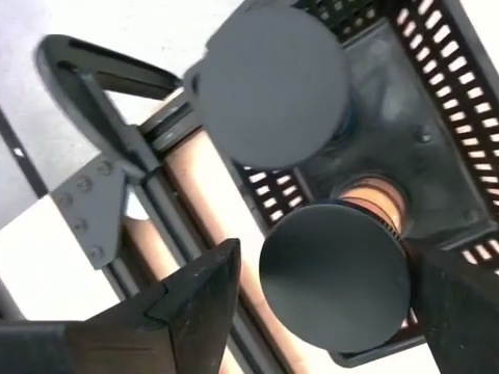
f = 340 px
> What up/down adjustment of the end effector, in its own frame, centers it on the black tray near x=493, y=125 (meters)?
0.033m up
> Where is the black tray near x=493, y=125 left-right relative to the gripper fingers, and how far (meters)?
0.076m right
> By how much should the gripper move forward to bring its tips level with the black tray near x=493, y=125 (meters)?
0.046m
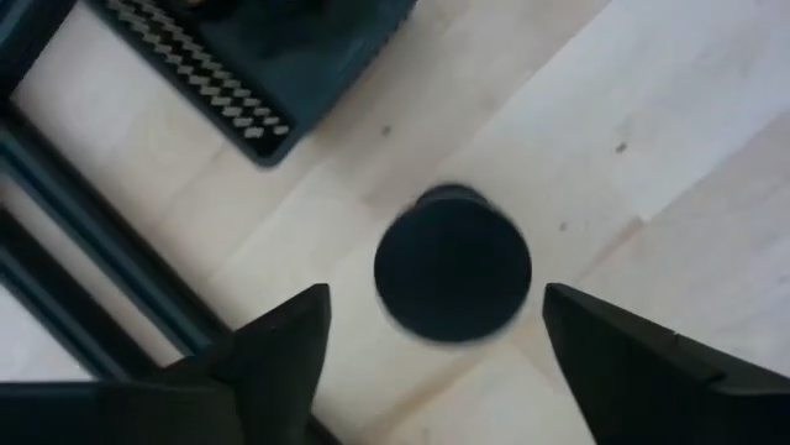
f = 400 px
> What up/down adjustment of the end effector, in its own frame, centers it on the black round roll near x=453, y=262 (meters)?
0.010m up
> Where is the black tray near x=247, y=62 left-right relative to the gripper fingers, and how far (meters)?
0.089m left
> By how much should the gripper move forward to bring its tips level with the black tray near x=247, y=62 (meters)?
0.126m
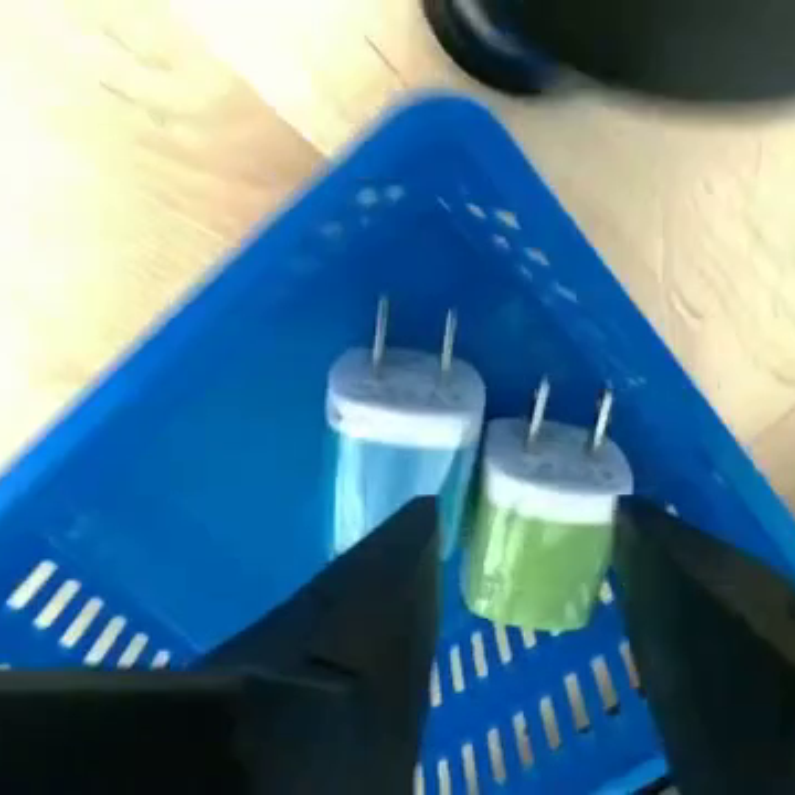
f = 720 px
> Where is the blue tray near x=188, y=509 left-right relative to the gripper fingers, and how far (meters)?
0.075m left
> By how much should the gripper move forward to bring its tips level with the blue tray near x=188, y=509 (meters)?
0.057m
